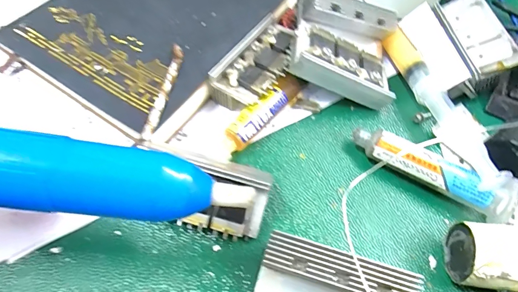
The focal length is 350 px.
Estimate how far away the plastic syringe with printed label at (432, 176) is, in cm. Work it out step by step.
Endpoints: (354, 131), (493, 200)
Real size ≈ 8.9 cm
Apparent size = √((493 - 354)² + (200 - 131)²) = 155 px
Depth = focal length · real size / apparent size = 350 · 8.9 / 155 = 20.1 cm
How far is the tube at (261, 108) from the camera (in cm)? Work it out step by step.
Endpoints: (230, 149), (304, 81)
Real size ≈ 6.2 cm
Apparent size = √((304 - 230)² + (149 - 81)²) = 100 px
Depth = focal length · real size / apparent size = 350 · 6.2 / 100 = 21.7 cm
